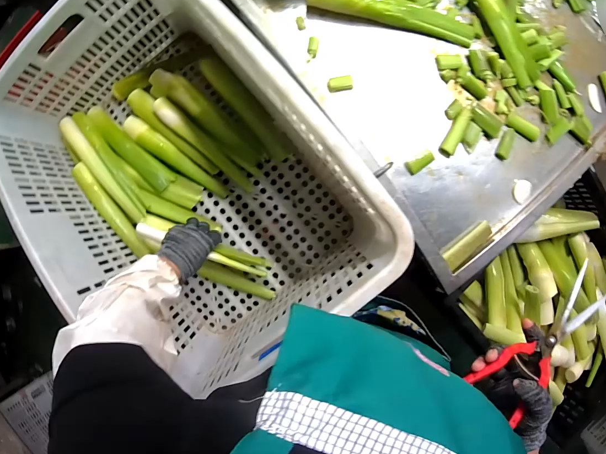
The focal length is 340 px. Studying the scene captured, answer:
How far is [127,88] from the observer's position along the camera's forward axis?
0.609m

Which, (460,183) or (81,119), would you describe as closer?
(460,183)

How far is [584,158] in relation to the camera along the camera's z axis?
1.268ft

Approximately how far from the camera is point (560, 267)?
0.548 meters

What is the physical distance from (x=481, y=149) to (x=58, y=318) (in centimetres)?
62.2

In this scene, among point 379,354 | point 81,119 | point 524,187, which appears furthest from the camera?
point 81,119

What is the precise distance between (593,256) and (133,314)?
83.4cm

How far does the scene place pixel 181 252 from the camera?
518 mm

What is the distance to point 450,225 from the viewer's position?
42.6 centimetres

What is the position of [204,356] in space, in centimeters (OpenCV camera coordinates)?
(-17.7, 23.6, 56.2)

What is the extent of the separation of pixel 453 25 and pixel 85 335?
0.587m

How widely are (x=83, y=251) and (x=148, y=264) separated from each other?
0.134m

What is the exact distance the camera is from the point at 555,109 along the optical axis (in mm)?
386

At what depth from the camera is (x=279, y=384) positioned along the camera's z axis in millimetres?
214

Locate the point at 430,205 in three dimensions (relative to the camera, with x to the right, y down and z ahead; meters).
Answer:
(0.168, -0.027, 0.424)

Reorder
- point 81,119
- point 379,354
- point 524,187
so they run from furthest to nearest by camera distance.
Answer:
point 81,119 → point 524,187 → point 379,354

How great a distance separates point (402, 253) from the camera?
350 millimetres

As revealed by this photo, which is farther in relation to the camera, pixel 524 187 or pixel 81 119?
pixel 81 119

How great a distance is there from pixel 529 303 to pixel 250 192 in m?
0.585

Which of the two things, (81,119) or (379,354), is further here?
(81,119)

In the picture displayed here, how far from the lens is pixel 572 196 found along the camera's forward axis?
1.804 feet

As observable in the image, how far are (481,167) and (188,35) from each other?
64.6 cm

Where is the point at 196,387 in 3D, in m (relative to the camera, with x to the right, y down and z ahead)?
(-0.159, 0.243, 0.451)
